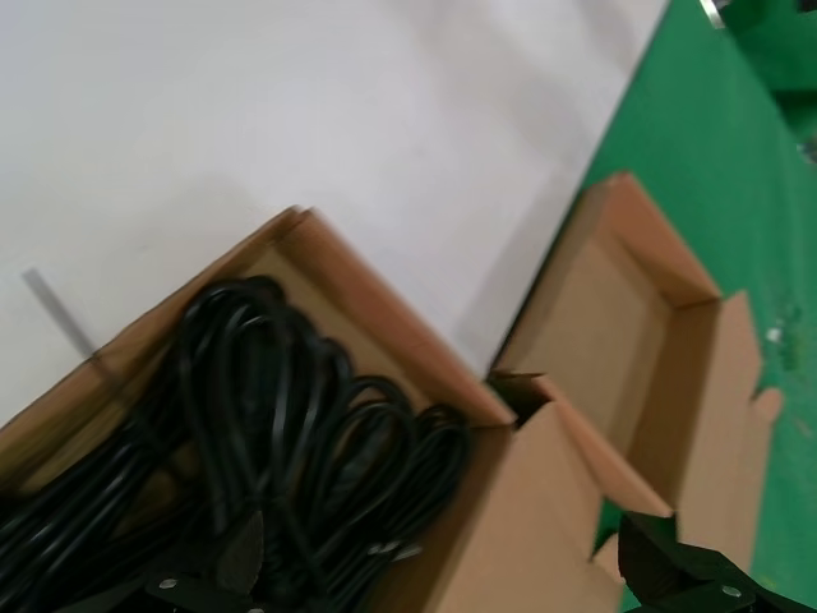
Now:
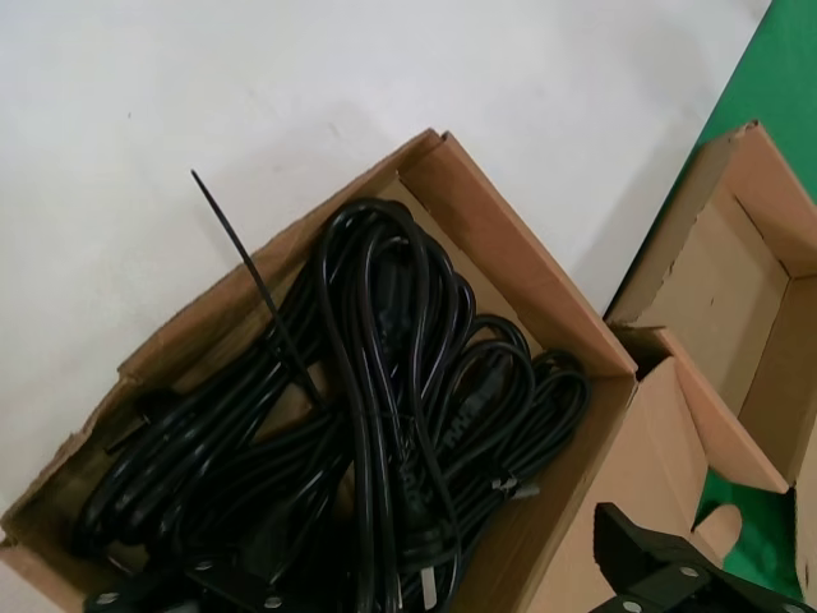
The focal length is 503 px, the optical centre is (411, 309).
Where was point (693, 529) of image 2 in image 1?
[592, 559]
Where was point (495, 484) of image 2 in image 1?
[374, 550]
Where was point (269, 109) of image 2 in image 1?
[133, 189]
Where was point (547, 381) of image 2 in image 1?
[429, 436]
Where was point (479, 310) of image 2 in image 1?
[360, 373]
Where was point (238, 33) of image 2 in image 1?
[96, 115]
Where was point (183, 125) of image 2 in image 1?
[34, 212]
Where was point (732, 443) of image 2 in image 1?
[617, 476]
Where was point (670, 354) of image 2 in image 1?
[550, 399]
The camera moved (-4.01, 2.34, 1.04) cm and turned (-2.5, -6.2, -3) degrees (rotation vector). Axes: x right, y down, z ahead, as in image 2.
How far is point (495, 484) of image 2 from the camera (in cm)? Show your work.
In image 1: (374, 550)
Lens distortion: small
Without the rotation = (374, 550) rotated by (2.5, 6.2, 3) degrees = (417, 522)
Parallax in x = 417 - 495 = -78 px
Pixels from centre = 417 - 411 = 6 px
Depth = (focal length * move right - pixels from centre * move ahead) / parallax = (503 * (-4.01) - 6 * 1.04) / (-78) = (-2017.03 - 6.24) / (-78) = -2023.27 / (-78) = 25.9 cm
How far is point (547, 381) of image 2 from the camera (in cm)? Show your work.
In image 1: (429, 436)
Lens distortion: small
Without the rotation = (429, 436) rotated by (2.5, 6.2, 3) degrees = (477, 416)
Parallax in x = 477 - 547 = -70 px
Pixels from centre = 477 - 411 = 66 px
Depth = (focal length * move right - pixels from centre * move ahead) / parallax = (503 * (-4.01) - 66 * 1.04) / (-70) = (-2017.03 - 68.64) / (-70) = -2085.67 / (-70) = 29.8 cm
